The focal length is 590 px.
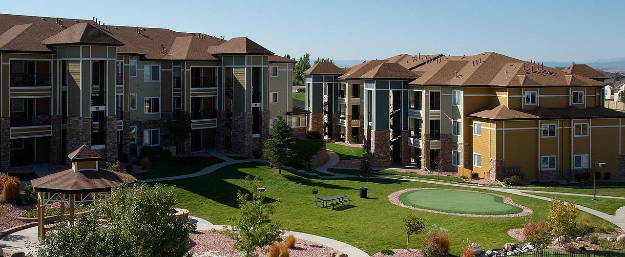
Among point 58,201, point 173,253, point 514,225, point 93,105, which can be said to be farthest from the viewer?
point 93,105

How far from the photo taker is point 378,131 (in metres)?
56.5

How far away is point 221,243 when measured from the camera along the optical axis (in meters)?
26.2

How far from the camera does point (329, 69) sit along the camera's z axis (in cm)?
7475

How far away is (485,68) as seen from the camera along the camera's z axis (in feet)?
171

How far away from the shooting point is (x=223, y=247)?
25578 millimetres

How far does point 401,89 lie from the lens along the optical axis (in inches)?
2231

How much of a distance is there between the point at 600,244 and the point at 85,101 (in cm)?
3170

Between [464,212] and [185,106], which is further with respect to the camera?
[185,106]

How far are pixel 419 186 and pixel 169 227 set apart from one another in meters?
26.7

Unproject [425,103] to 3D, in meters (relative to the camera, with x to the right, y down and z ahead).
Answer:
(10.13, -2.25, 53.09)

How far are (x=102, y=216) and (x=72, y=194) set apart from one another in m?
1.71

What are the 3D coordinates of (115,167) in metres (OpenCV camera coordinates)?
(-9.92, 1.95, 29.83)

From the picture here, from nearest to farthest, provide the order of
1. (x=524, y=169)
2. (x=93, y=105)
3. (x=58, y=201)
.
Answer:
(x=58, y=201)
(x=93, y=105)
(x=524, y=169)

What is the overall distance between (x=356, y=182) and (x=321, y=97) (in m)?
31.8

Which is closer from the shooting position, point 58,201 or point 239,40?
point 58,201

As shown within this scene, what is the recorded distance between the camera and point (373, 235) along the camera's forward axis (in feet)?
91.1

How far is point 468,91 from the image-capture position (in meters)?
49.7

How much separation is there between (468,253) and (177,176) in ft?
69.7

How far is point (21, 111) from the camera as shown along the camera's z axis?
40906mm

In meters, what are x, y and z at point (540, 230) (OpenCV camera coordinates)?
(10.34, 4.61, 26.84)

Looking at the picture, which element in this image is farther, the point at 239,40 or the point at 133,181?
the point at 239,40

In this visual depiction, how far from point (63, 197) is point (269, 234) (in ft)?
29.2
